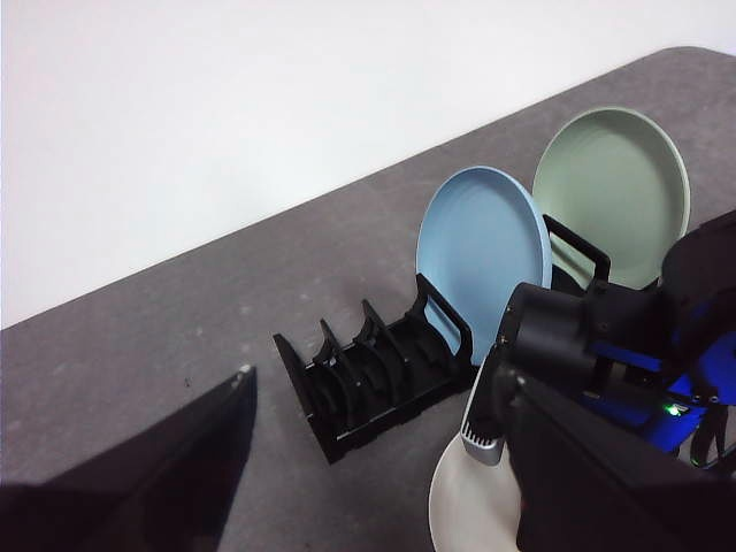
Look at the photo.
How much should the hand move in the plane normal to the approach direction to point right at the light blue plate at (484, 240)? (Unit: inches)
4.4 right, then 3.4 down
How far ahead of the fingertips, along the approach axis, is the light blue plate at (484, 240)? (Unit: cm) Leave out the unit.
42.3
